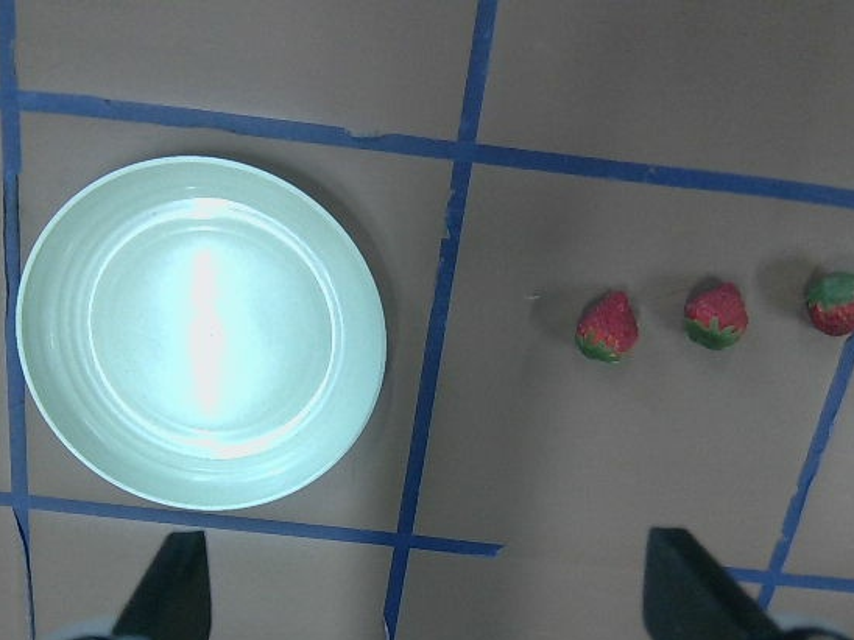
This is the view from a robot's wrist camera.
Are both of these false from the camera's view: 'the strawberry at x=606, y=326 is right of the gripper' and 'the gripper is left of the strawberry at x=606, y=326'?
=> no
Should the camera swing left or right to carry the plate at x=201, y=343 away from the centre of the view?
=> right
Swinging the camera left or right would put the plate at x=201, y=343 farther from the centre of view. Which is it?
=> right
